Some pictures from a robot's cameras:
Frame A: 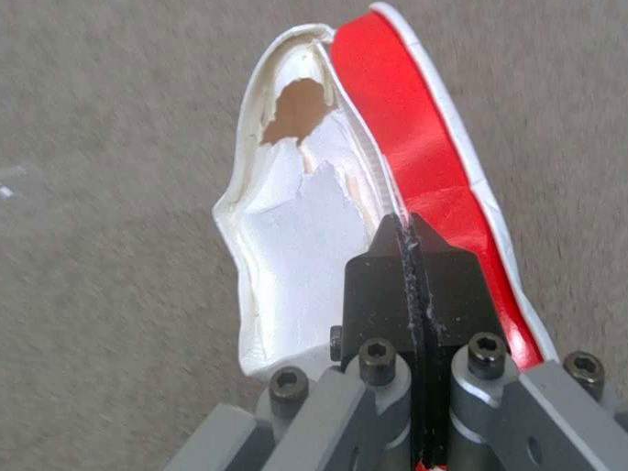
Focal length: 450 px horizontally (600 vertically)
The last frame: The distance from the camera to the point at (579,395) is 7.2 centimetres.
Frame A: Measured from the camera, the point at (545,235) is 20.5 centimetres away.
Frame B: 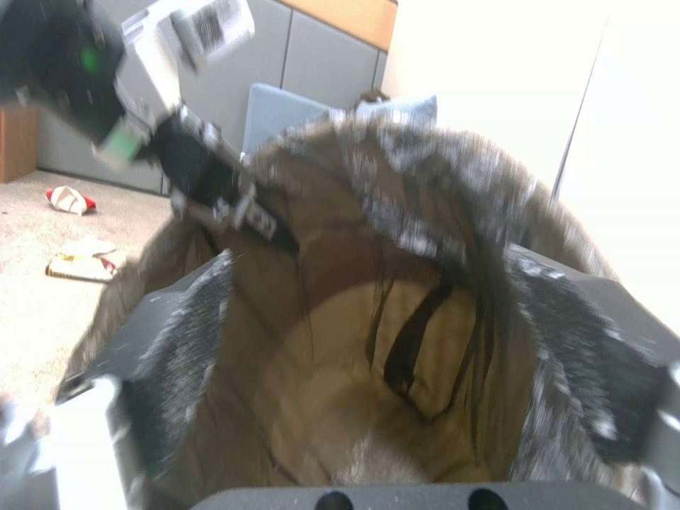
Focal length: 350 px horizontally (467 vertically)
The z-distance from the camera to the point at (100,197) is 131.0 centimetres.
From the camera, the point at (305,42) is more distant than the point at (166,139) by 162.2 centimetres.
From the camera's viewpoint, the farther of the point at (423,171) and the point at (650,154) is the point at (650,154).
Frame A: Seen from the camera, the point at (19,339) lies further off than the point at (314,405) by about 13.8 centimetres.
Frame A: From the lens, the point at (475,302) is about 10.4 centimetres away.
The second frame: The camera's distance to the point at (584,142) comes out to 96.6 centimetres.
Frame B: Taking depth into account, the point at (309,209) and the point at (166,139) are 9.9 centimetres apart.
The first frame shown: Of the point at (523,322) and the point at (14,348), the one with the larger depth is the point at (14,348).
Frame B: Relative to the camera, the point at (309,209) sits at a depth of 25.2 centimetres.
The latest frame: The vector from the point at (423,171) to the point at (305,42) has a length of 184.0 centimetres.
